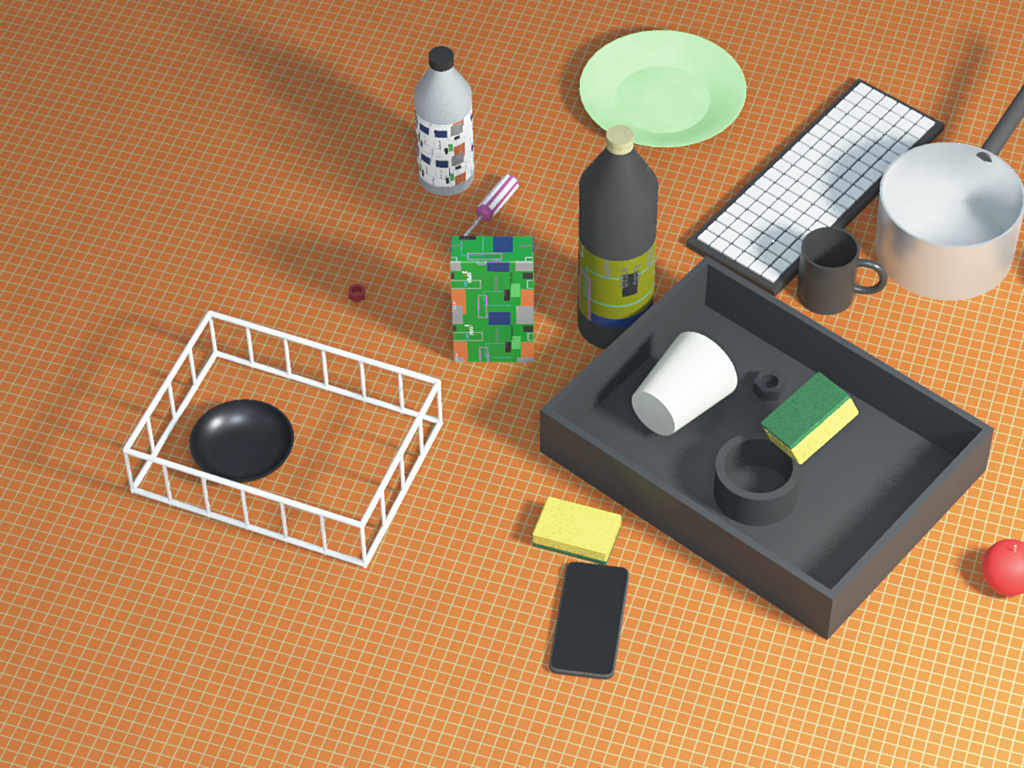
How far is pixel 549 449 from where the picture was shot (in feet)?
10.22

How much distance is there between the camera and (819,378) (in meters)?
3.05

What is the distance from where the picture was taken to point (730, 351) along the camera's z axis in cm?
322.0

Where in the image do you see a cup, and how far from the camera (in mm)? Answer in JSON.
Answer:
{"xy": [684, 384], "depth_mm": 3090}

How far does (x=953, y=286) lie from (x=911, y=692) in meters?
0.56

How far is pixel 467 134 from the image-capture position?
3.33 meters

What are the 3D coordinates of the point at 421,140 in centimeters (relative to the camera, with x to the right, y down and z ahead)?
(-10.9, -29.2, 333.2)

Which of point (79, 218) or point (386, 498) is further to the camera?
point (79, 218)

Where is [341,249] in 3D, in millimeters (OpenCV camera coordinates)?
(-205, -161, 3332)

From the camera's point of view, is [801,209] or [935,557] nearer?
[935,557]

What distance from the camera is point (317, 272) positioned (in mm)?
3309

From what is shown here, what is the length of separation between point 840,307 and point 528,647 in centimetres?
59.7

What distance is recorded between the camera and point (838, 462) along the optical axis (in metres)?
3.11

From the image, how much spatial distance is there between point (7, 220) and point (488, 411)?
2.164 ft

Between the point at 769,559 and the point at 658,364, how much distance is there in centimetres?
29.4

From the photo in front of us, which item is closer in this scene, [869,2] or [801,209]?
[801,209]

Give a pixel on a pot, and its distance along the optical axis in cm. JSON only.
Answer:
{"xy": [951, 215], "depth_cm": 335.2}

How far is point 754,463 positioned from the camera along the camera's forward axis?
311.0 cm

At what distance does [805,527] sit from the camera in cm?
305.6
